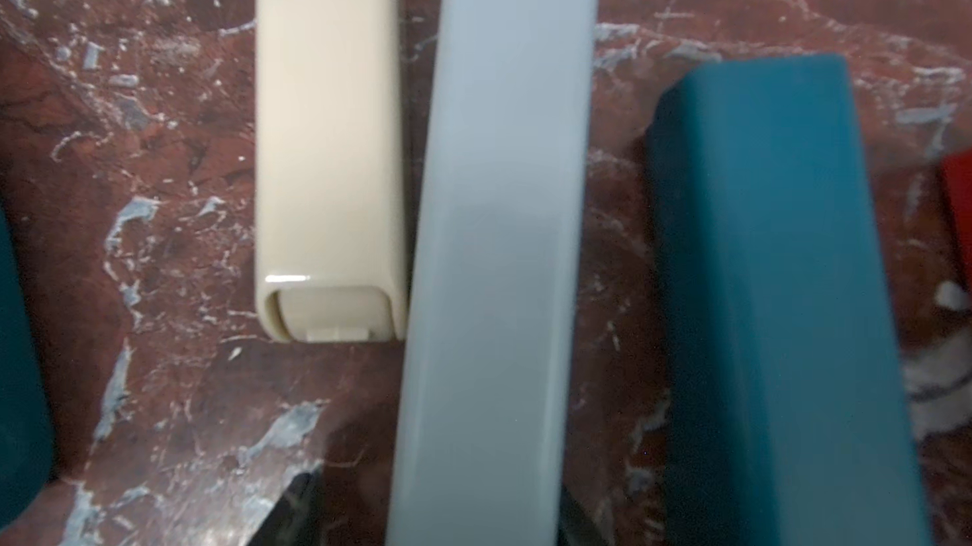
Prompt: Counting pixel rows from the top of the image, which of the grey bar at (491, 263) or the beige bar at (330, 91) has the lower row index?
Response: the beige bar

Prompt: If this photo were flipped left-to-right, would the beige bar at (330, 91) be to the right or left of the grey bar at (491, 263)?
Response: right

Prompt: Ignoring the half of the frame that the beige bar at (330, 91) is in, which half remains to look at, left or right?
Response: right

Prompt: Scanning the photo from top to bottom, do you reach the beige bar at (330, 91) before the grey bar at (491, 263)?
Response: yes

